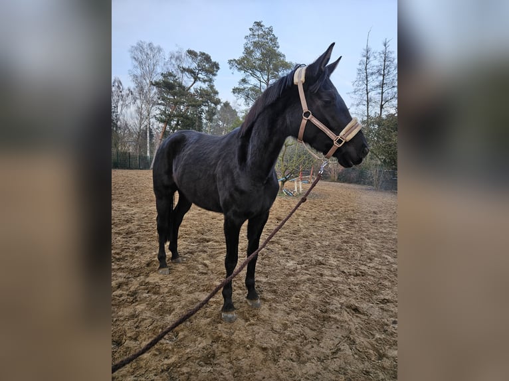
In the actual world, the black horse at x=250, y=162 is how far from the halter at x=319, y=124? A rough figure will do. -> distance from the black horse at x=250, y=162 to the halter at x=319, y=124 is roughly 0.6 meters
Say the depth of the black horse at x=250, y=162. A rough figure will do. -> The black horse at x=250, y=162 has a depth from the camera of 2.0 meters.
The halter at x=319, y=124 is how far from the camera? A rough figure will do. -> The z-distance from the camera to the halter at x=319, y=124 is 1.7 meters.
